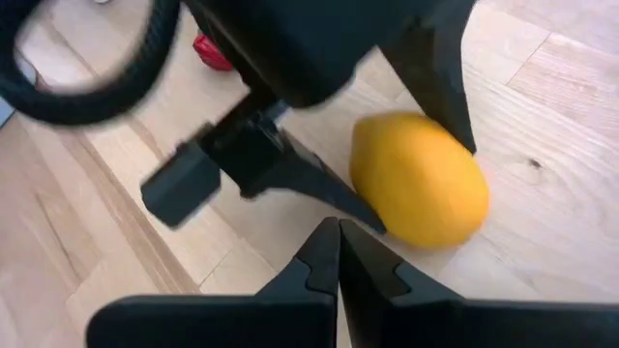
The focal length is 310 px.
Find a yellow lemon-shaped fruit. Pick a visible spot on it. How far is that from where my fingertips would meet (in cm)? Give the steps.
Where the fingertips would meet: at (341, 228), depth ≈ 10.9 cm
Yellow lemon-shaped fruit: at (416, 173), depth ≈ 13.8 cm
Ahead = object depth - fingertip depth = 13.8 - 10.9 = 2.9 cm
Right of the fingertips ≈ 3.6 cm
Down from the fingertips ≈ -1.9 cm
Total distance = sqrt(ahead^2 + right^2 + down^2) = sqrt(2.9^2 + 3.6^2 + (-1.9)^2) = 5.0 cm
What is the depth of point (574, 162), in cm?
17.2
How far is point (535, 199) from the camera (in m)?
0.172
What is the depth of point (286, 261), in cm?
20.3
